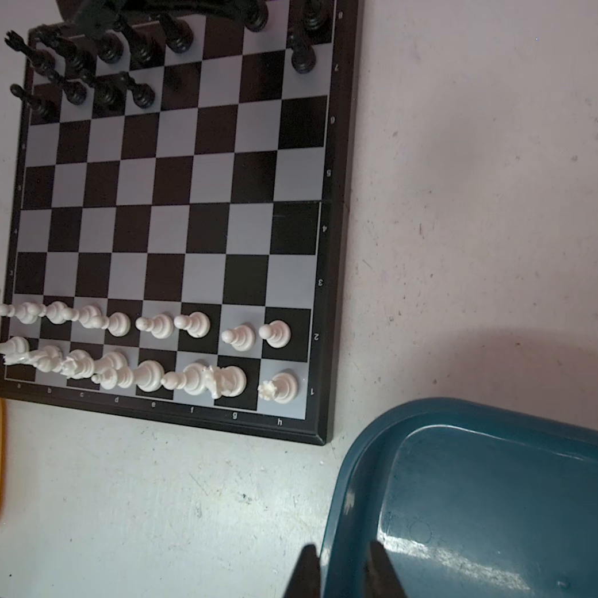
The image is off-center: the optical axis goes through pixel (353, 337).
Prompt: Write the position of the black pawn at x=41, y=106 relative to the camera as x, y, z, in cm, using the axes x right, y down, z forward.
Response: -23.2, -17.5, 30.5

